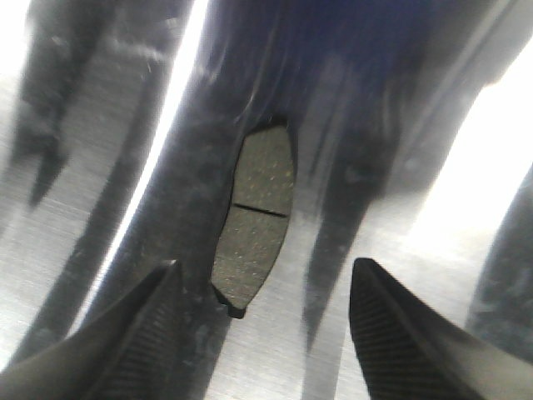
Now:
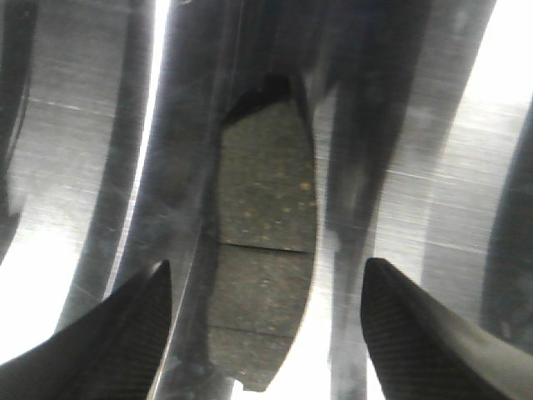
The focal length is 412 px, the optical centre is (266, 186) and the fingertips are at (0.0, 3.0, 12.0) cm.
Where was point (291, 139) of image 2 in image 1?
[283, 147]
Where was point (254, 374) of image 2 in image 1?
[238, 297]
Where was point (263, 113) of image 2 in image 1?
[270, 130]
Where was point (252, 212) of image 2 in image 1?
[255, 186]
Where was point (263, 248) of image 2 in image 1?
[257, 209]
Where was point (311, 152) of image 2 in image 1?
[294, 158]
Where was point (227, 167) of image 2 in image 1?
[244, 157]
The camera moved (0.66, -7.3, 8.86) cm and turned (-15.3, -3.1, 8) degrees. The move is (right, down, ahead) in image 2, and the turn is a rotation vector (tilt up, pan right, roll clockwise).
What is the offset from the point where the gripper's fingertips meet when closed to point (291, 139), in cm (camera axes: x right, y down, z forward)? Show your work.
Match in image 1: (283, 147)
Lens distortion: small
Without the rotation = (283, 147) rotated by (15.3, 3.1, -8) degrees = (293, 26)
Parallax in y = 26 − 139 = -113 px
Pixels from centre = 26 − 186 = -160 px
Depth = (focal length × move down − pixels from centre × move ahead) ÷ parallax = (412 × (-7.3) − (-160) × 8.86) ÷ (-113) = (-3007.6 − (-1417.6)) ÷ (-113) = -1590 ÷ (-113) = 14.1 cm
Right of the camera = (x − centre x) × depth ÷ focal length = (291 − 266) × 14.1 ÷ 412 = 0.9 cm
Down from the camera = (y − centre y) × depth ÷ focal length = (139 − 186) × 14.1 ÷ 412 = -1.6 cm
From the fingertips = (right, down, depth) − fingertips = (0.9, -1.6, 14.1) − (0.0, 3.0, 12.0) = (0.9, -4.6, 2.1) cm
Between the fingers? no
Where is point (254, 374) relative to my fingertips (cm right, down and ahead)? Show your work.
Match in image 1: (238, 297)
Lens distortion: small
Without the rotation = (238, 297) rotated by (15.3, 3.1, -8) degrees = (269, 186)
Parallax in y = 186 − 374 = -188 px
Pixels from centre = 186 − 186 = 0 px
Depth = (focal length × move down − pixels from centre × move ahead) ÷ parallax = (412 × (-7.3) − 0 × 8.86) ÷ (-188) = (-3007.6 − 0) ÷ (-188) = -3007.6 ÷ (-188) = 16.0 cm
Right of the camera = (x − centre x) × depth ÷ focal length = (254 − 266) × 16.0 ÷ 412 = -0.5 cm
Down from the camera = (y − centre y) × depth ÷ focal length = (374 − 186) × 16.0 ÷ 412 = 7.3 cm
From the fingertips = (right, down, depth) − fingertips = (-0.5, 7.3, 16.0) − (0.0, 3.0, 12.0) = (-0.5, 4.3, 4.0) cm
Between the fingers? no
